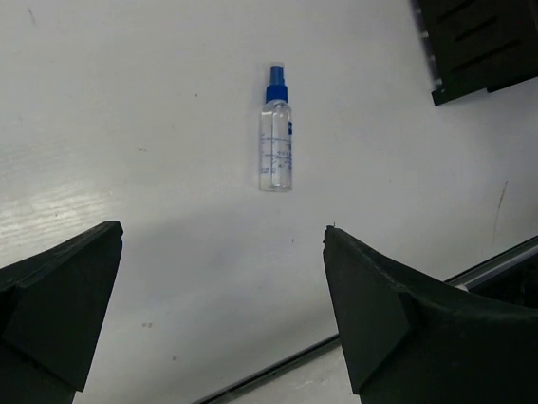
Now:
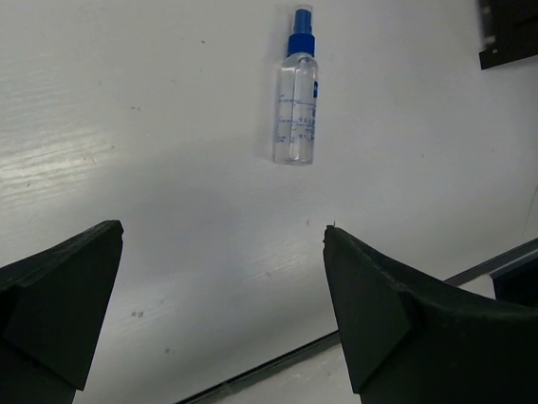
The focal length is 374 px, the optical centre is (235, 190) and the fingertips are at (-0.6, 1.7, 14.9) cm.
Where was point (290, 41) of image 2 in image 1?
[267, 91]
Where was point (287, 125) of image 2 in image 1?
[268, 158]
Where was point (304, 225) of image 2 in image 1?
[289, 243]
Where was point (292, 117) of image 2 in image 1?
[272, 151]
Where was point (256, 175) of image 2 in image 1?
[245, 201]
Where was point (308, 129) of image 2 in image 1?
[286, 161]
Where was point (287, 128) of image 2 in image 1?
[269, 161]
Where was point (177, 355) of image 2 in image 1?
[183, 362]
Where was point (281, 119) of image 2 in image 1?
[263, 154]
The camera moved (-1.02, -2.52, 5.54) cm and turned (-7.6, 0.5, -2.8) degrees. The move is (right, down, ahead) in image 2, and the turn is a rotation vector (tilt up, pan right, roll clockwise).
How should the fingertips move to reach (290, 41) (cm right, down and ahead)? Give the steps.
Same point in image 1: (267, 91)
Lens distortion: small
Corrected for the turn = (267, 91) rotated by (7.6, -0.5, 2.8) degrees = (271, 37)
Shift in x = 271 − 290 = -19 px
Pixels from centre = 271 − 235 = 36 px
Depth = (focal length × move right − pixels from centre × move ahead) / shift = (374 × (-1.02) − 36 × 5.54) / (-19) = (-381.48 − 199.44) / (-19) = -580.92 / (-19) = 30.6 cm
Right of the camera = (x − centre x) × depth / focal length = (290 − 235) × 30.6 / 374 = 4.5 cm
Down from the camera = (y − centre y) × depth / focal length = (41 − 190) × 30.6 / 374 = -12.2 cm
From the fingertips = (right, down, depth) − fingertips = (4.5, -12.2, 30.6) − (-0.6, 1.7, 14.9) = (5.1, -13.9, 15.7) cm
Would closing now pinch that exact spot? no
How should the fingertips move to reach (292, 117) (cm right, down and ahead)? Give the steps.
Same point in image 1: (272, 151)
Lens distortion: small
Corrected for the turn = (272, 151) rotated by (7.6, -0.5, 2.8) degrees = (273, 102)
Shift in x = 273 − 292 = -19 px
Pixels from centre = 273 − 235 = 38 px
Depth = (focal length × move right − pixels from centre × move ahead) / shift = (374 × (-1.02) − 38 × 5.54) / (-19) = (-381.48 − 210.52) / (-19) = -592 / (-19) = 31.2 cm
Right of the camera = (x − centre x) × depth / focal length = (292 − 235) × 31.2 / 374 = 4.8 cm
Down from the camera = (y − centre y) × depth / focal length = (117 − 190) × 31.2 / 374 = -6.1 cm
From the fingertips = (right, down, depth) − fingertips = (4.8, -6.1, 31.2) − (-0.6, 1.7, 14.9) = (5.4, -7.8, 16.3) cm
Would closing now pinch that exact spot? no
